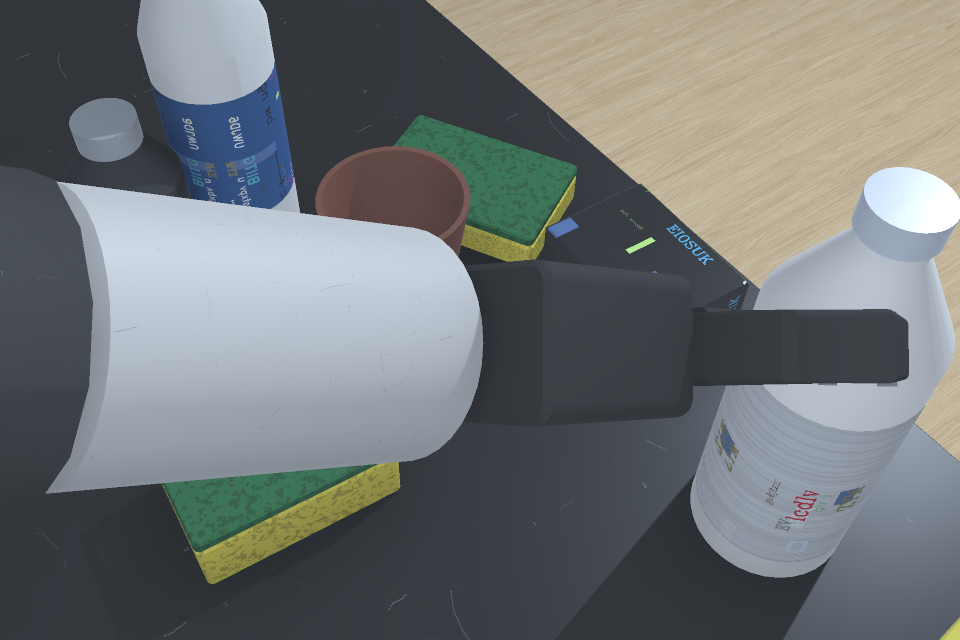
The surface at column 791, row 266 lies at roughly fourteen inches from the camera.
The depth of the surface at column 433, row 400 is seven inches.
Relative to the camera, the surface at column 705, row 506 sits at a depth of eighteen inches.
The surface at column 674, row 367 lies at roughly eight inches from the camera.
The distance from the bottle @ column 840, row 436 to the surface at column 433, row 400 is nine inches.
Between the bottle @ column 840, row 436 and the surface at column 508, row 258, the more distant from the lens is the surface at column 508, row 258.
distance from the surface at column 674, row 367 to the surface at column 635, row 203 is roughly fourteen inches
